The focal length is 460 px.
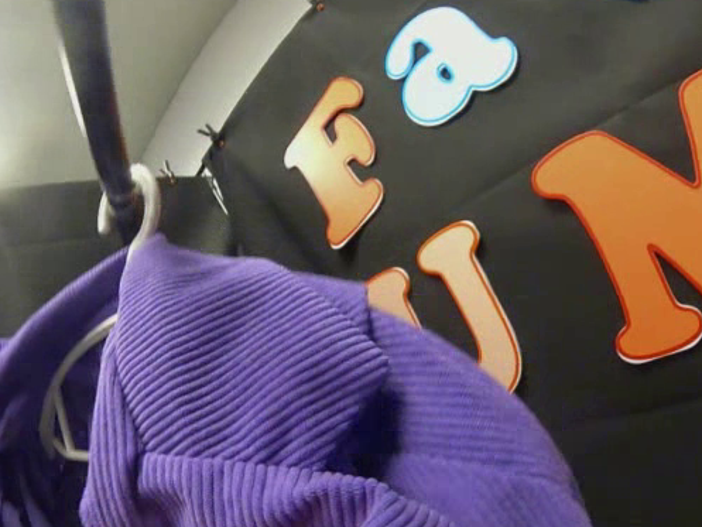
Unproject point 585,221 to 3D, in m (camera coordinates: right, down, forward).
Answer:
(0.299, -0.077, 0.527)

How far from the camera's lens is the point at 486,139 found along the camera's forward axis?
63.8 cm

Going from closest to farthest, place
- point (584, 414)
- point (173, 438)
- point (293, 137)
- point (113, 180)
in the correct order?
point (173, 438), point (113, 180), point (584, 414), point (293, 137)

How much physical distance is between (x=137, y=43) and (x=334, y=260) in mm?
2129

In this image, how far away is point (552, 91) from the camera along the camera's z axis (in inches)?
21.67

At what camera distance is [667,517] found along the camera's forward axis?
422 millimetres

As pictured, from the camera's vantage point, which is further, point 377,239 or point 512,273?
point 377,239

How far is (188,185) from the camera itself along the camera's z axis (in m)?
1.224

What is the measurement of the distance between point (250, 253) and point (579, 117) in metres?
0.857

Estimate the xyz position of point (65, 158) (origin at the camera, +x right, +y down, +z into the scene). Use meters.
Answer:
(-1.746, -0.869, 2.419)

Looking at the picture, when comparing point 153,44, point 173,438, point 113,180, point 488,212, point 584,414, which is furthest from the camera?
point 153,44

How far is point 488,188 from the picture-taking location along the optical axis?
64.0 centimetres

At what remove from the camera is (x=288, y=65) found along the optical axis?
1.010 meters

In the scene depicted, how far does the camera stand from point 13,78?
1685 millimetres

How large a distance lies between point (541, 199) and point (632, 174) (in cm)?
13.9

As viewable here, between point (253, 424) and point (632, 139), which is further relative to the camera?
point (632, 139)

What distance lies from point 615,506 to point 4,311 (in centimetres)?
117.1

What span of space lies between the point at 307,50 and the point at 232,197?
496 mm

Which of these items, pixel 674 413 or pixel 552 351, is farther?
pixel 552 351

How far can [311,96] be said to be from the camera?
949mm

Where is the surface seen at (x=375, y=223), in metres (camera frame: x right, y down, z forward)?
(0.044, -0.082, 0.815)

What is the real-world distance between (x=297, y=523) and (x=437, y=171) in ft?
2.226

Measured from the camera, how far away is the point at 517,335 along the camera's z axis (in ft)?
2.015
